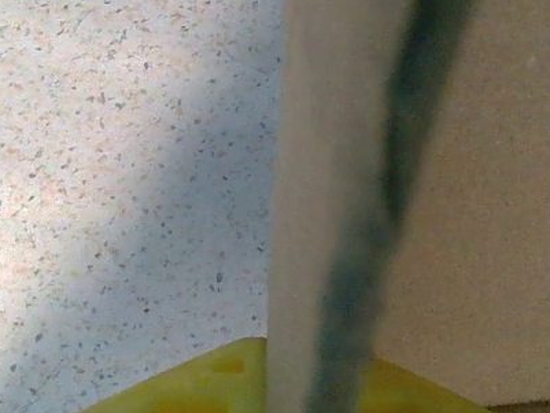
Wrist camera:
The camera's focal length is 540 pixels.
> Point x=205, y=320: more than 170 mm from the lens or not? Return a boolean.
True
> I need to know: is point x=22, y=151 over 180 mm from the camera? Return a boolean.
True
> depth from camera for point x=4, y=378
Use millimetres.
270 mm.
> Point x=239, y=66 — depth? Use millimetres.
291 mm.
